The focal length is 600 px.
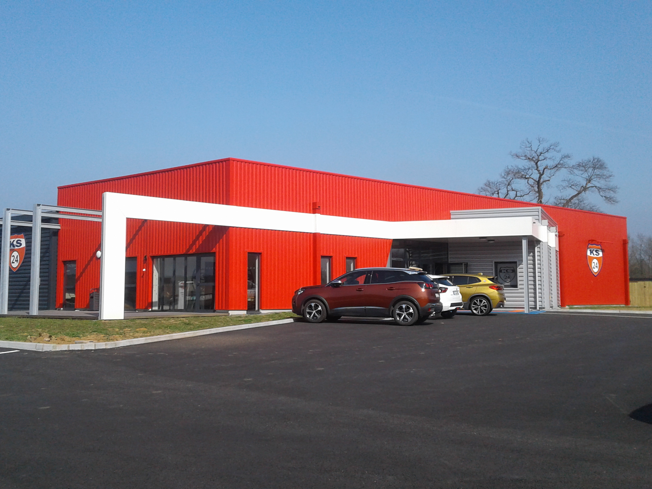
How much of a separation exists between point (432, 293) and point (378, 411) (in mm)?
9923

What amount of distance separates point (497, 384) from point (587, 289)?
97.1 ft

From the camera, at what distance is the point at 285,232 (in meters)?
23.8

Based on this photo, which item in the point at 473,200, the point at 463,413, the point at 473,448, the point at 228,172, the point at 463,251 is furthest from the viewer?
the point at 473,200

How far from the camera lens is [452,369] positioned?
9.53 meters

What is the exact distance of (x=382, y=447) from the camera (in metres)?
5.40

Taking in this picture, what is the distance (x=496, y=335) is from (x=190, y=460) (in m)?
10.4

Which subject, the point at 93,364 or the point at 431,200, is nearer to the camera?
the point at 93,364

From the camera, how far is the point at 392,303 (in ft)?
54.1

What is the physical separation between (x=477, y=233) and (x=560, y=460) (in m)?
19.9

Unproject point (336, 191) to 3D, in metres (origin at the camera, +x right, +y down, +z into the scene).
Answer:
(0.46, -2.29, 26.02)

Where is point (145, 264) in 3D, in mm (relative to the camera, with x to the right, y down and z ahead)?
(-7567, 821, 24712)

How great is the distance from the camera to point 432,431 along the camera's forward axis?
5977 millimetres

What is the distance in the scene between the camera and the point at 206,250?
22.7 m

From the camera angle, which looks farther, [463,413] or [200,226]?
[200,226]

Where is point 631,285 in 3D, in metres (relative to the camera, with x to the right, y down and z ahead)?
(20.58, 2.74, 41.19)

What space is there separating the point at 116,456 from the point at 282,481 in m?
1.57

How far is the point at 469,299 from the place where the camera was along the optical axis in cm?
2110

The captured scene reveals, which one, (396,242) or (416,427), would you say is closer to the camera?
(416,427)

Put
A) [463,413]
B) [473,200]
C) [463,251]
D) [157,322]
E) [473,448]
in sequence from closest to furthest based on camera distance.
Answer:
[473,448] → [463,413] → [157,322] → [463,251] → [473,200]

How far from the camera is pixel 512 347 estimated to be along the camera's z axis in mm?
12052

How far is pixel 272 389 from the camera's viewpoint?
7.98 meters

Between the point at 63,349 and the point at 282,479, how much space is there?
28.8 feet
